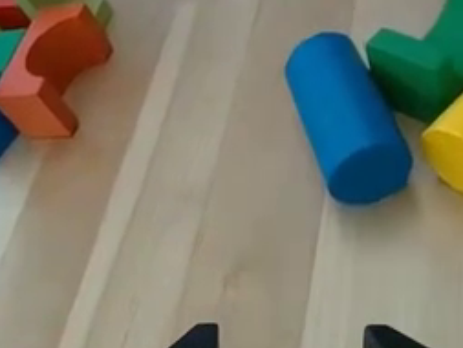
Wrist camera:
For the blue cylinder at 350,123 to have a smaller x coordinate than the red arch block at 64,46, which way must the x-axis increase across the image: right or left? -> Left.
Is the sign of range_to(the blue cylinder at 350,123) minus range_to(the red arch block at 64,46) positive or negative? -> Negative.
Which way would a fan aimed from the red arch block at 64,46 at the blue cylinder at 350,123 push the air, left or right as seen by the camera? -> Right.
